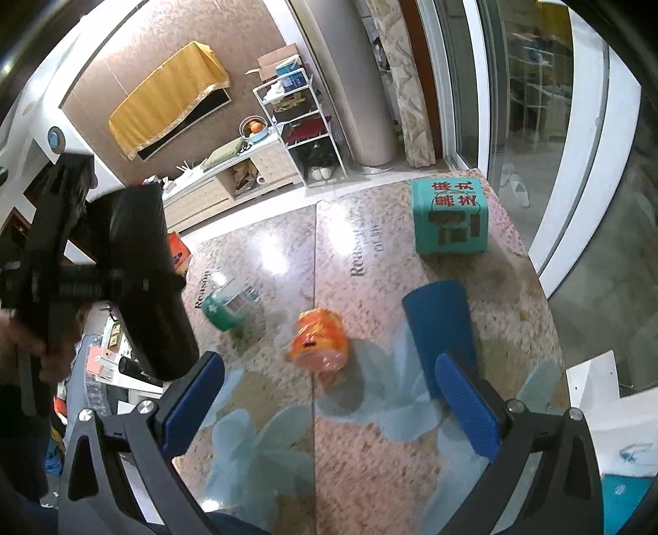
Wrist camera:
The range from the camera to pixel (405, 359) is 279 mm.
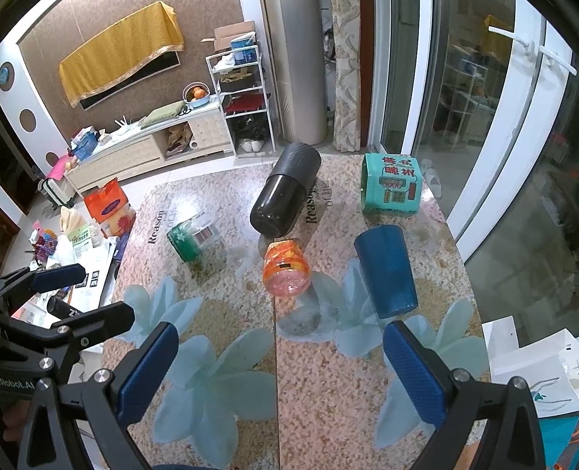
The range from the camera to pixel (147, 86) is 1461 mm.
